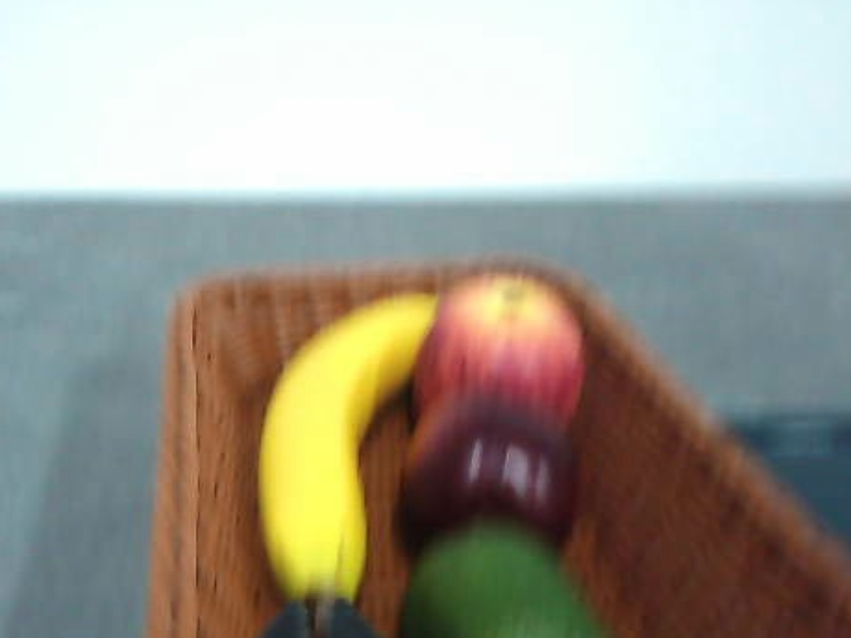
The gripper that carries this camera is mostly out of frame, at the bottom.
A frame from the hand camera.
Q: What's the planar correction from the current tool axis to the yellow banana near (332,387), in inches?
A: 0.2in to the right; 1.4in down.
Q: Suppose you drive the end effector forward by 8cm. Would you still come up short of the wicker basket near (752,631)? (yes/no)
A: Yes.
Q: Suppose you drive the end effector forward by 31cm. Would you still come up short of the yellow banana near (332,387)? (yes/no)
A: No.
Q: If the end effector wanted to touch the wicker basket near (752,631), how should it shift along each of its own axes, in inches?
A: 5.0in to the right; 2.9in down; 4.2in forward.
